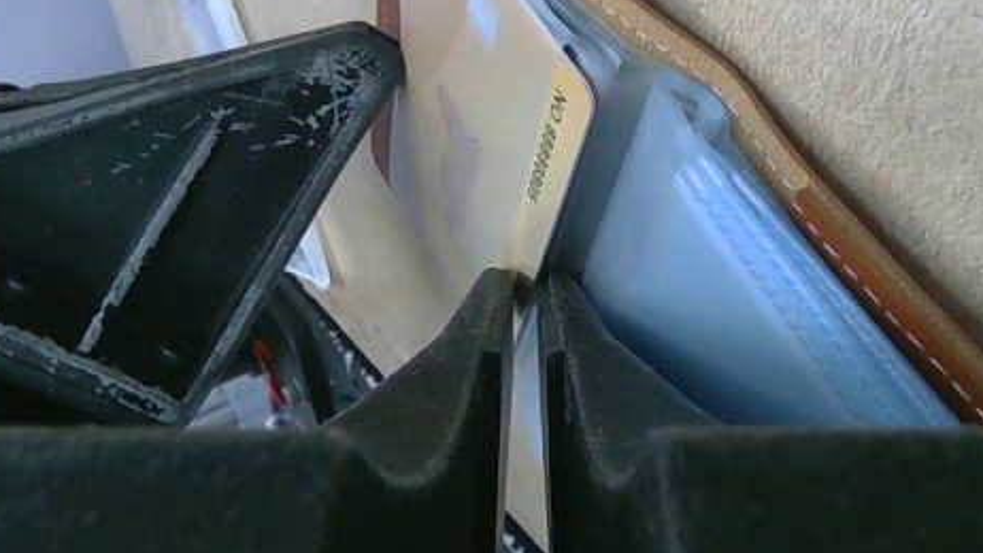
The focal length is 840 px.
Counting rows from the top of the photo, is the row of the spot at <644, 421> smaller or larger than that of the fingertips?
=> Larger.
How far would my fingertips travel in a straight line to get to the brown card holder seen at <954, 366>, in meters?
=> 0.080 meters.
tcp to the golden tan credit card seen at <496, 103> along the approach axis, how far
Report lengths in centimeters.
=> 1.8 centimeters.
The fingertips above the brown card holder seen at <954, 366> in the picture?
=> Yes.
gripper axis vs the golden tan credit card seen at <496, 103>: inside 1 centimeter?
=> No.
